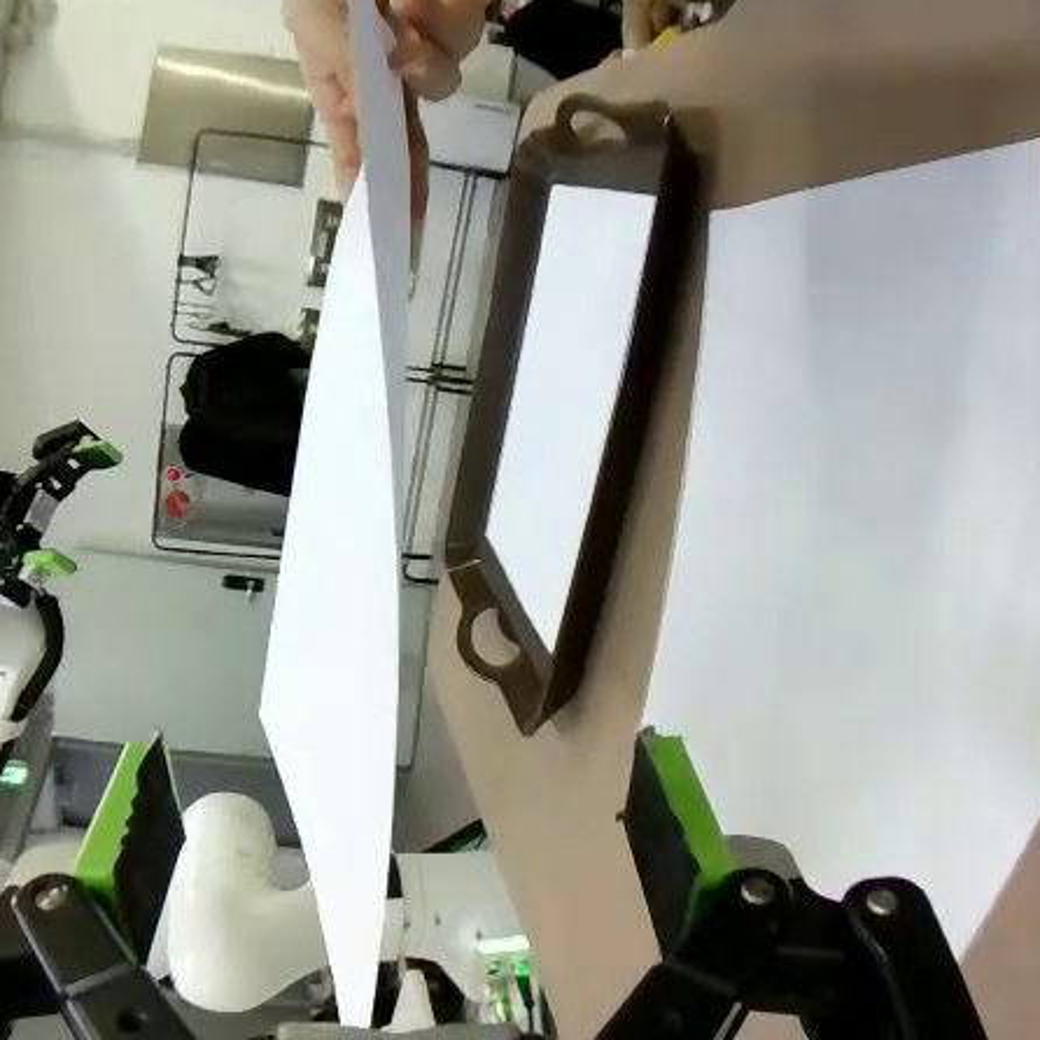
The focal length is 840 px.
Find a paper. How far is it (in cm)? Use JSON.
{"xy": [595, 229], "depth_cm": 53.2}
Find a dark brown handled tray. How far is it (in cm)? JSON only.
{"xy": [612, 166], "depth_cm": 50.7}
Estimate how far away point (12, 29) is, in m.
3.574
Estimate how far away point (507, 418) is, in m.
0.684
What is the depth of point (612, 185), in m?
0.509
